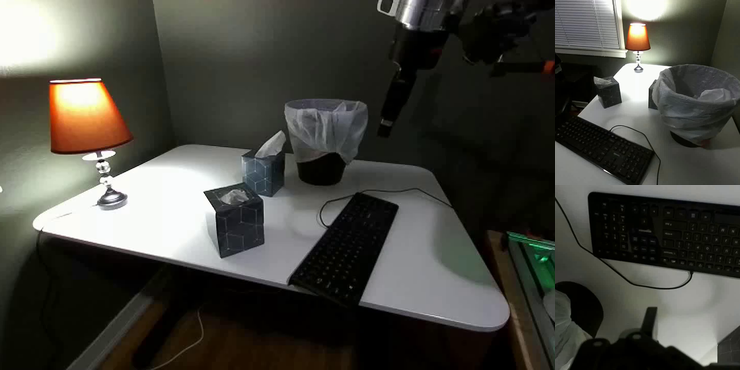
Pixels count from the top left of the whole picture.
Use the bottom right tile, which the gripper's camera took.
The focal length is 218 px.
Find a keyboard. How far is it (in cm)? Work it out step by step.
Location: (702, 240)
Edge pixels: (699, 271), (707, 203)
Span in the image = √((707 − 699)² + (271 − 203)²) = 68 px
Actual span ≈ 13.6 cm
Distance from the camera = focal length × actual span / span in the image = 218 × 13.6 / 68 = 43.6 cm
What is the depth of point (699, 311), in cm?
54.0
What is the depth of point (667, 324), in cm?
58.4
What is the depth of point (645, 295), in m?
0.552
